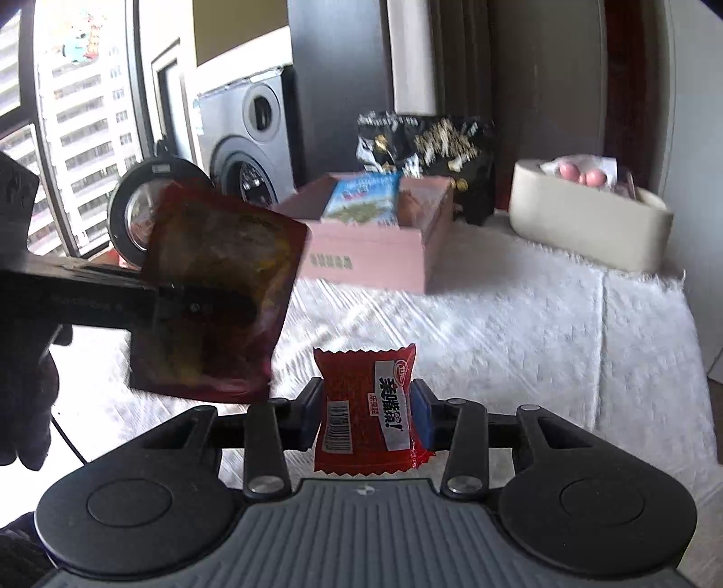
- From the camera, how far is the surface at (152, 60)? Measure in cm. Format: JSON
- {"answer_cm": 115.9}
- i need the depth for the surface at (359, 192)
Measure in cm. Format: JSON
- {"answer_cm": 40.3}
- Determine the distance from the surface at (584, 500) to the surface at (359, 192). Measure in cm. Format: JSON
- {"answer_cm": 40.2}
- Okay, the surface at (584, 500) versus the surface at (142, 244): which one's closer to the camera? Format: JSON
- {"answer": "surface at (584, 500)"}
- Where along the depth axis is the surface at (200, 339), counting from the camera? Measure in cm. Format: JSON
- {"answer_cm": 14.9}
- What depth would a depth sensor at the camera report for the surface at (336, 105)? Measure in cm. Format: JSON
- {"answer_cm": 69.3}
